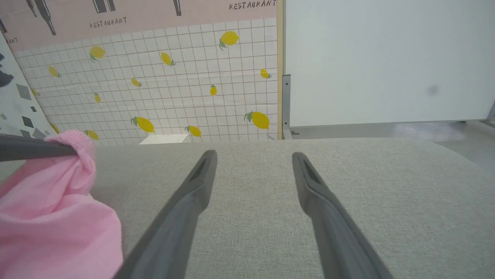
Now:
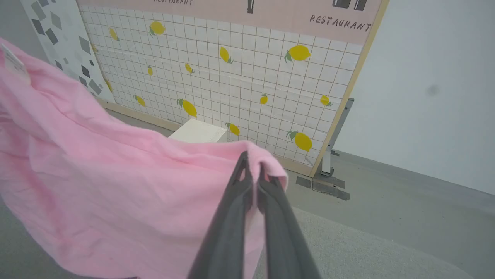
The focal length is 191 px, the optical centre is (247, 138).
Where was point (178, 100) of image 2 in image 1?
[132, 120]
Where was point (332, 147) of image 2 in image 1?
[289, 124]
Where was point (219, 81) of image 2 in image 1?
[168, 86]
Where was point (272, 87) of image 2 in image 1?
[217, 76]
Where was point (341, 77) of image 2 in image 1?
[269, 48]
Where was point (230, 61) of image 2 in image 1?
[173, 63]
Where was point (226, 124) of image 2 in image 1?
[186, 128]
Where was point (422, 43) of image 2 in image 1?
[322, 12]
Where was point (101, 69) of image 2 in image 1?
[45, 114]
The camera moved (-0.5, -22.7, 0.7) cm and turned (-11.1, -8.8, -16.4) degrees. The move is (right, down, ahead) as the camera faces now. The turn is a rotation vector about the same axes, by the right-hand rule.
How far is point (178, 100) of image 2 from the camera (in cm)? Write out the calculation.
In image 1: (132, 120)
Lens distortion: small
Corrected for the turn = (132, 120) rotated by (11.1, 8.8, 16.4) degrees = (178, 57)
Disparity in y = 57 - 100 = -43 px
Pixels from centre = 57 - 138 = -81 px
Depth = (focal length * move down - pixels from centre * move ahead) / disparity = (191 * (-22.7) - (-81) * 0.7) / (-43) = (-4335.7 - (-56.7)) / (-43) = -4279 / (-43) = 99.5 cm
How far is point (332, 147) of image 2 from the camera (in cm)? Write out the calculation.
In image 1: (289, 124)
Lens distortion: small
Corrected for the turn = (289, 124) rotated by (11.1, 8.8, 16.4) degrees = (330, 103)
Disparity in y = 103 - 147 = -44 px
Pixels from centre = 103 - 138 = -35 px
Depth = (focal length * move down - pixels from centre * move ahead) / disparity = (191 * (-22.7) - (-35) * 0.7) / (-44) = (-4335.7 - (-24.5)) / (-44) = -4311.2 / (-44) = 98.0 cm
